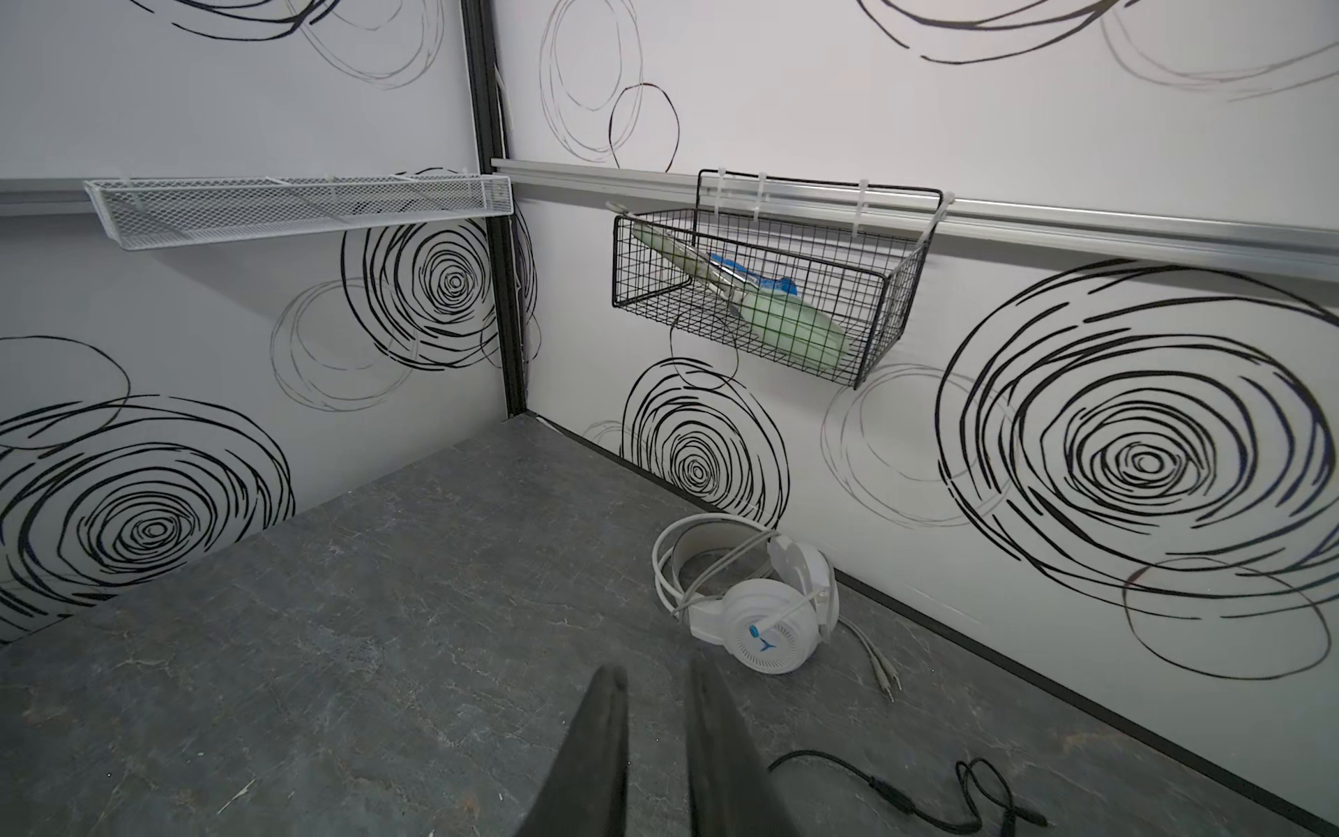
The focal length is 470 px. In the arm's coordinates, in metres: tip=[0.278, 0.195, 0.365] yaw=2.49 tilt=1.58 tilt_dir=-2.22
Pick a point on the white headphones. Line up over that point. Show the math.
White headphones: pixel (768, 630)
Where the gripper would land: below the image
Error right in the image ≈ 0.128 m
Error up in the image ≈ 0.255 m
Image right, in the arm's axes = (cos(yaw), sin(yaw)) = (cos(2.49), sin(2.49)) = (-0.795, 0.606)
Image up, in the arm's axes = (-sin(yaw), cos(yaw)) = (-0.606, -0.795)
Move = error right × image right + error up × image up = 0.128 × (-0.795, 0.606) + 0.255 × (-0.606, -0.795) = (-0.256, -0.125) m
New position = tip + move = (0.278, 0.195) + (-0.256, -0.125) = (0.022, 0.070) m
Length of the move = √((-0.256)² + (-0.125)²) = 0.285 m
Lined up before moving (within 0.02 m)? 0.285 ≥ 0.02, so no
